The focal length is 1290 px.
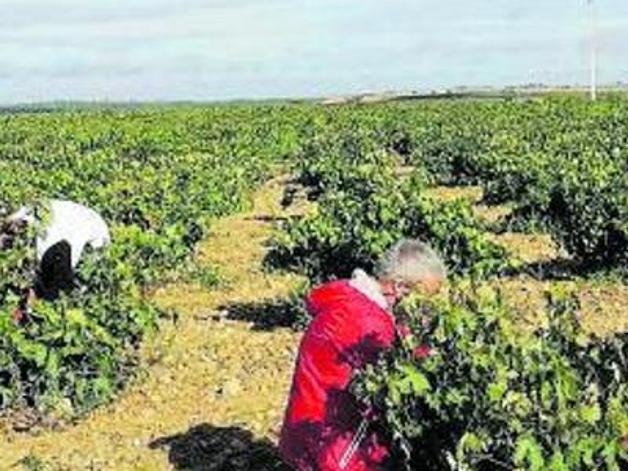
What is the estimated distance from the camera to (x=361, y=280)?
6.01 meters

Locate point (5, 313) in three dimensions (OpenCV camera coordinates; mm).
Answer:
(-1892, 476, 7893)

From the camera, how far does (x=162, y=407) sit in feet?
28.4

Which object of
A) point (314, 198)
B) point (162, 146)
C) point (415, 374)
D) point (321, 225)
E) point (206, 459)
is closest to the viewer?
point (415, 374)

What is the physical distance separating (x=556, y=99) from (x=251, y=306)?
50.0 meters

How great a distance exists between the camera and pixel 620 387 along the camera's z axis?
564 centimetres

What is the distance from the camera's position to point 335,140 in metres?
32.9

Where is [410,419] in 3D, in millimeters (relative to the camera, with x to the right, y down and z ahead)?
(433, 826, 5773)

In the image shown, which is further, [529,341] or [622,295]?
[622,295]

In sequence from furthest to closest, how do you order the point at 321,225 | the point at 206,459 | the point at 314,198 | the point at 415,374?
the point at 314,198 > the point at 321,225 > the point at 206,459 > the point at 415,374

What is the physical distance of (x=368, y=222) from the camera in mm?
11882

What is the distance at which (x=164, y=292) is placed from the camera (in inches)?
516

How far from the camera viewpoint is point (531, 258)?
583 inches

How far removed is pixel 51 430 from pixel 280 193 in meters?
17.1

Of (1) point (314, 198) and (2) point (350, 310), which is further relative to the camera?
(1) point (314, 198)

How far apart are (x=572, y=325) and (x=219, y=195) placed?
40.5ft

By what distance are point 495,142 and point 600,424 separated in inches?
856

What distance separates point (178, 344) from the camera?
1050cm

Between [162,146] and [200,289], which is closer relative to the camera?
[200,289]

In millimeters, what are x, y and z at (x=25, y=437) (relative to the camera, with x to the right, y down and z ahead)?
(-1803, 1262, 8064)

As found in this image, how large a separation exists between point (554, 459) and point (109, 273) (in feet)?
12.6

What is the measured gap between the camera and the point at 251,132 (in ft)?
130

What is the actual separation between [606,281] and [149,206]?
4.83m
